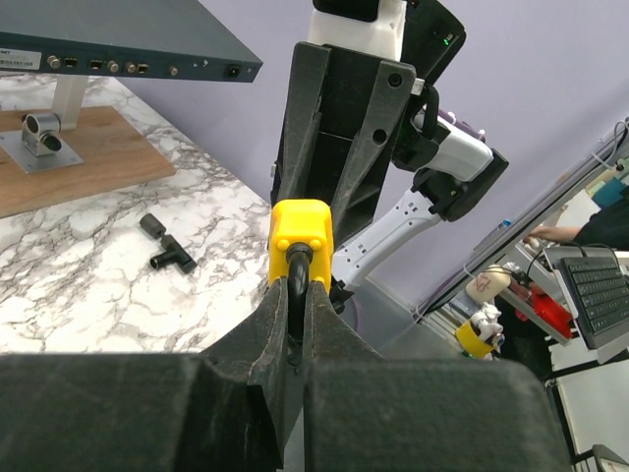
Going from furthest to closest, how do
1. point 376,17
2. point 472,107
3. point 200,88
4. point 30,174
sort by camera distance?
point 200,88 → point 472,107 → point 30,174 → point 376,17

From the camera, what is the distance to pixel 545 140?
0.736 m

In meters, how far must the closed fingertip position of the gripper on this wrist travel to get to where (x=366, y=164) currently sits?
0.100

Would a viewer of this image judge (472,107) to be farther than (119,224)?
Yes

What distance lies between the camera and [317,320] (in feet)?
0.332

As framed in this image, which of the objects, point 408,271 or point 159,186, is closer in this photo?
point 159,186

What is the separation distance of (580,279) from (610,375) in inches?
93.05

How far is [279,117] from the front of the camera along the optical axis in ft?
2.960

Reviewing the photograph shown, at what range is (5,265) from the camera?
51.8 cm

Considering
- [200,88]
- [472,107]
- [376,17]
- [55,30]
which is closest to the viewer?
[376,17]

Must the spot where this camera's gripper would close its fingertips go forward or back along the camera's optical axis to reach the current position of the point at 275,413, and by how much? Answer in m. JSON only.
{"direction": "back", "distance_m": 0.088}

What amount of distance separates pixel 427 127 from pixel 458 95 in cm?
46.5

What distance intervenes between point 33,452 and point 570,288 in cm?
71.9

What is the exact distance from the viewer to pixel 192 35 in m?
0.587

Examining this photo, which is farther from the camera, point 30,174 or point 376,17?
point 30,174

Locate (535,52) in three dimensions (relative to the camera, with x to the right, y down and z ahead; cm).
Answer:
(39.1, -33.7, 68.2)

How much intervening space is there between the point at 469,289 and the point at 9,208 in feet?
3.715

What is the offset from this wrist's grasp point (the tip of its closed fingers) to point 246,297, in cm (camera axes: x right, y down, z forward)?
(-12.6, 8.7, 56.9)

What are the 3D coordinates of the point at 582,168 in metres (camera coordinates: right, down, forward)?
(0.497, -0.135, 0.714)

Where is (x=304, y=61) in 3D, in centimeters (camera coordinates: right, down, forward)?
(-0.8, -10.4, 22.2)

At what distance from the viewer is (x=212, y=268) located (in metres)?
0.719

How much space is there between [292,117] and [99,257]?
0.515m

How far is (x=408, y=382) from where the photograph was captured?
0.033m

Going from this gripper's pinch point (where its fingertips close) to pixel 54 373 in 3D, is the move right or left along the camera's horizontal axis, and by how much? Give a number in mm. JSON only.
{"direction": "left", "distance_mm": 17}

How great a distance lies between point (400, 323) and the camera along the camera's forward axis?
0.925m

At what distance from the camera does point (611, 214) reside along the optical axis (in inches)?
54.06

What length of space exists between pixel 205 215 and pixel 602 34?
0.790m
